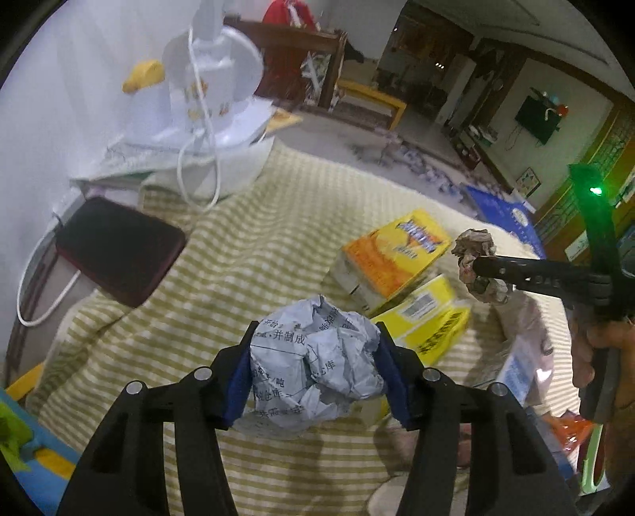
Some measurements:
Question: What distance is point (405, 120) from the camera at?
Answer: 116 in

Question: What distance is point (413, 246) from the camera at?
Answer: 8 in

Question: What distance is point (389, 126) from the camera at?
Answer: 63 in

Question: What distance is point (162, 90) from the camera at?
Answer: 7 in

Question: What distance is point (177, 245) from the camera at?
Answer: 7 in

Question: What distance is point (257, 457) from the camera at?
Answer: 5 in

